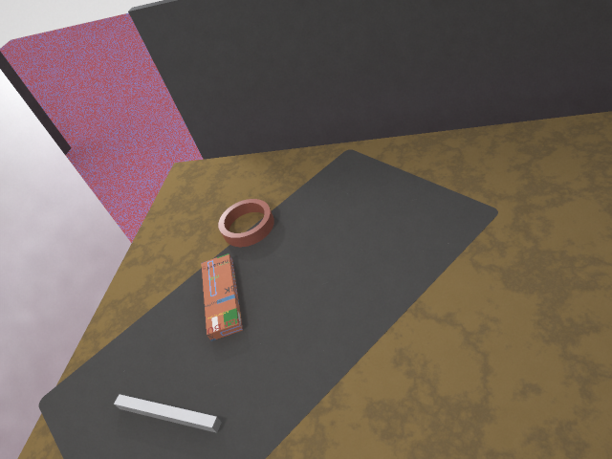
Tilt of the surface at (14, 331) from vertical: 0°
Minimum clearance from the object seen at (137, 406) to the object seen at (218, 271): 109 mm
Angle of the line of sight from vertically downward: 47°
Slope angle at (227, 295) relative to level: 0°
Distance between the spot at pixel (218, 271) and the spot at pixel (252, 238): 85 mm
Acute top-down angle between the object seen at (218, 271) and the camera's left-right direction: 77°
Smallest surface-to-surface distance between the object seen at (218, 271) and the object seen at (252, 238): 30 mm
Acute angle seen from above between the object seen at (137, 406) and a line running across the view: 18°
